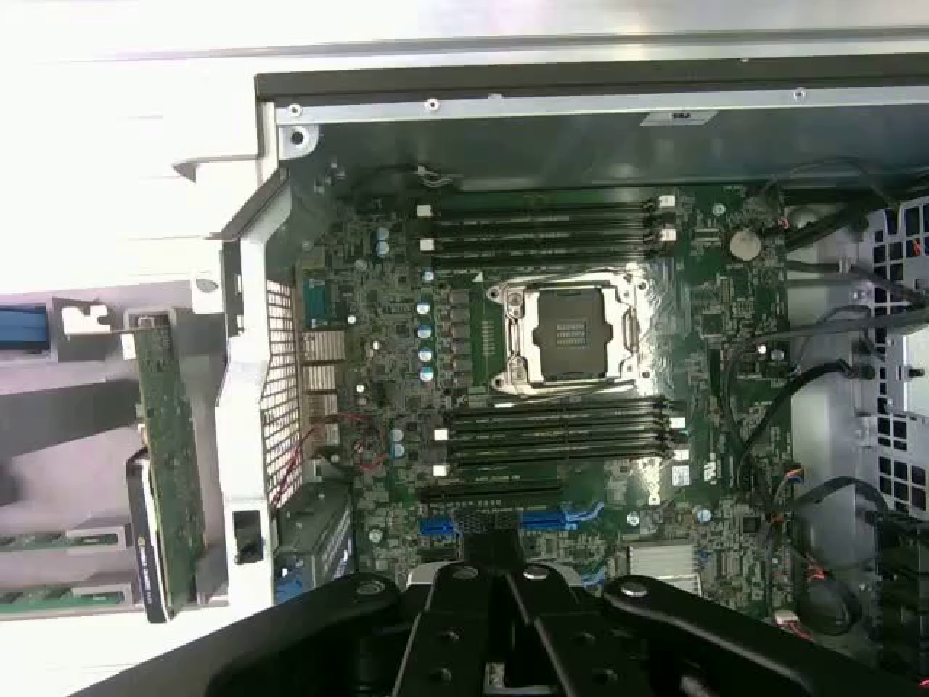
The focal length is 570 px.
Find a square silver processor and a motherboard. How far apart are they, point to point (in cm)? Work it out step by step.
Square silver processor: pixel (572, 330), depth: about 35.8 cm
Motherboard: pixel (514, 349), depth: about 35.4 cm
Offset in the image plane: about 3.9 cm
Depth offset = 35.8 - 35.4 = 0.4 cm
Total distance = sqrt(offset in the image plane^2 + depth offset^2) = sqrt(3.9^2 + 0.4^2) = 3.9 cm
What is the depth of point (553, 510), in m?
0.362
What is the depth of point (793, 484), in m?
0.372
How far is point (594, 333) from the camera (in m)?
0.359
